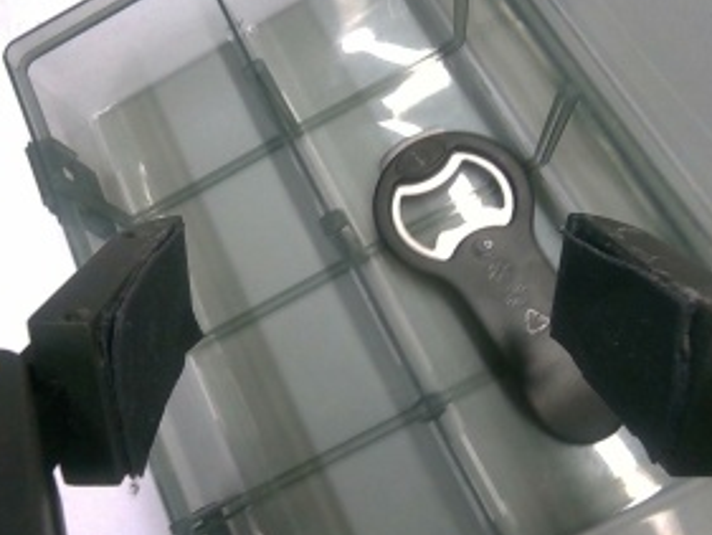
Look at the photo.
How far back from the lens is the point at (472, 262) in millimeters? 157 mm
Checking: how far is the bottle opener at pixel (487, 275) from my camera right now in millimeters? 156 mm
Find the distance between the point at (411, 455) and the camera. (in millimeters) 159 mm
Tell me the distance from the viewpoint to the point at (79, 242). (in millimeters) 158 mm
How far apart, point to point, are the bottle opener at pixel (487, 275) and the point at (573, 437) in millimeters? 47 mm
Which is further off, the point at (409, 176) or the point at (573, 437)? The point at (409, 176)
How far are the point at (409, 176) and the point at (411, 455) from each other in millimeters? 82 mm
